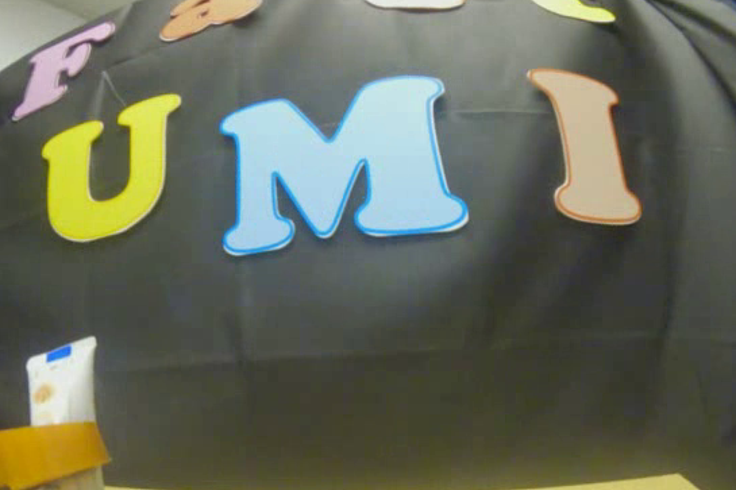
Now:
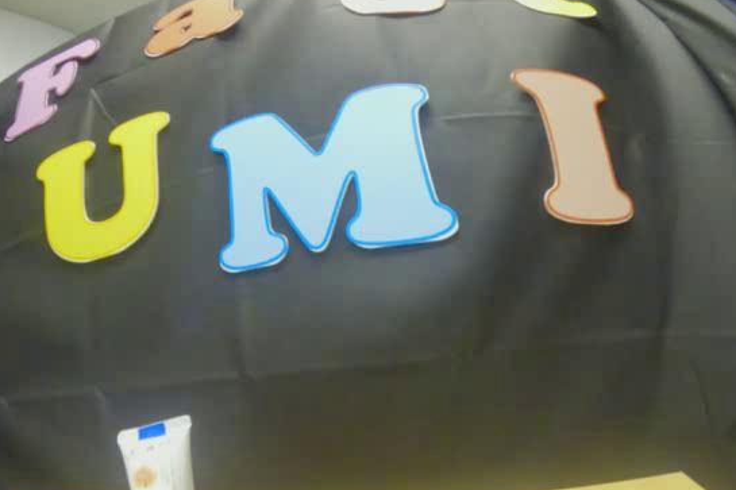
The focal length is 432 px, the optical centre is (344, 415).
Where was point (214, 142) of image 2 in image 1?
[224, 126]
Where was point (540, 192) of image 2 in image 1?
[551, 189]
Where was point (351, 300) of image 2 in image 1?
[355, 288]
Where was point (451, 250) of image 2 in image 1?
[459, 242]
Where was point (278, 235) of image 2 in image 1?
[285, 220]
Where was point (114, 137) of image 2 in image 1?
[123, 117]
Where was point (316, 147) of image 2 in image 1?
[328, 135]
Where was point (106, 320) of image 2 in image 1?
[102, 301]
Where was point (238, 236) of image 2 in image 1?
[243, 220]
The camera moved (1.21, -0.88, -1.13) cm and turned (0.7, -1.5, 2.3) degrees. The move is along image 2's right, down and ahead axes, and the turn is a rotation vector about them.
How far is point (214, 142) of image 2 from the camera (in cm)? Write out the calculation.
Match in image 1: (224, 126)
Lens distortion: too large to triangulate
Estimated depth ≈ 54.2 cm
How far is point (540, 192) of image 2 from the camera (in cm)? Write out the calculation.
Match in image 1: (551, 189)
Lens distortion: too large to triangulate
Estimated depth ≈ 47.6 cm
